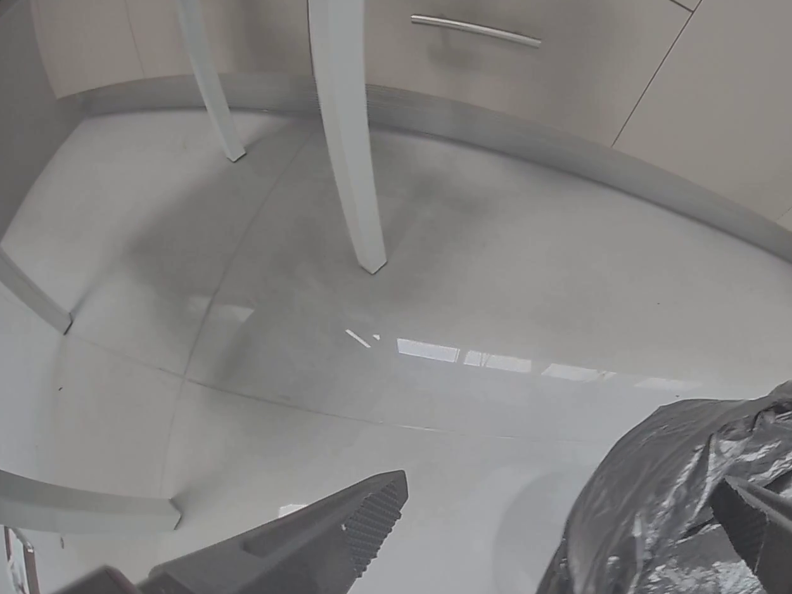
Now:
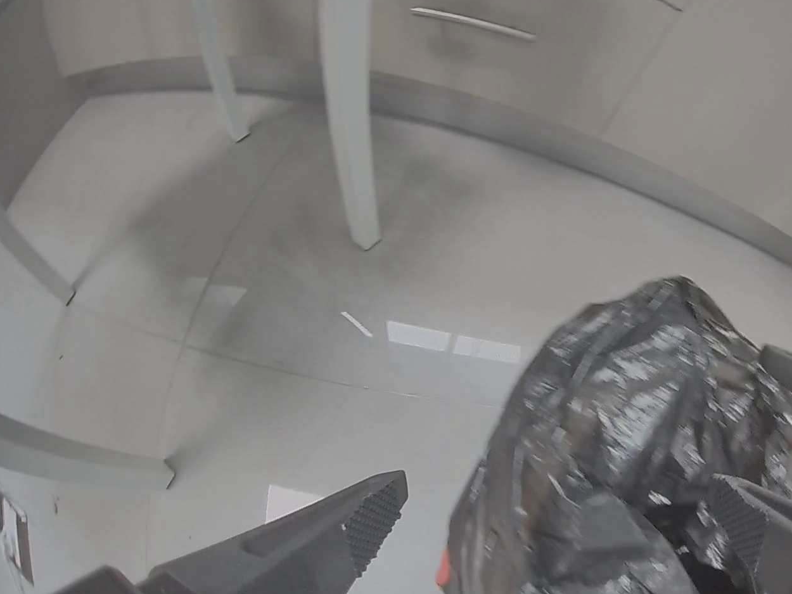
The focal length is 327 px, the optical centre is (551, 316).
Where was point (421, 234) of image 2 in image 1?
[430, 255]
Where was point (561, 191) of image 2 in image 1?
[574, 203]
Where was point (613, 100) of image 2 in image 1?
[625, 107]
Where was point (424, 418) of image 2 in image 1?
[441, 452]
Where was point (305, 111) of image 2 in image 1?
[302, 128]
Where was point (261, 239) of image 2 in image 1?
[262, 265]
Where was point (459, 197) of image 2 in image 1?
[468, 213]
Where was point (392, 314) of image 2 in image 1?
[403, 341]
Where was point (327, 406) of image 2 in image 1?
[338, 442]
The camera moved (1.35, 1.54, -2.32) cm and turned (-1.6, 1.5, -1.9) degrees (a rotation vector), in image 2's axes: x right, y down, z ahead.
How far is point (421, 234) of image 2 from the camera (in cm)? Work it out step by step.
Match in image 1: (430, 255)
Lens distortion: small
Without the rotation = (430, 255) rotated by (1.6, -1.5, 1.9) degrees = (422, 241)
Shift in y = 241 - 234 = 7 px, too small to triangulate
Depth ≈ 42.4 cm
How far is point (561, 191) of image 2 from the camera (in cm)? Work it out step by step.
Match in image 1: (574, 203)
Lens distortion: small
Without the rotation = (574, 203) rotated by (1.6, -1.5, 1.9) degrees = (570, 194)
Shift in x = 570 - 561 = 9 px, too small to triangulate
Depth ≈ 56.1 cm
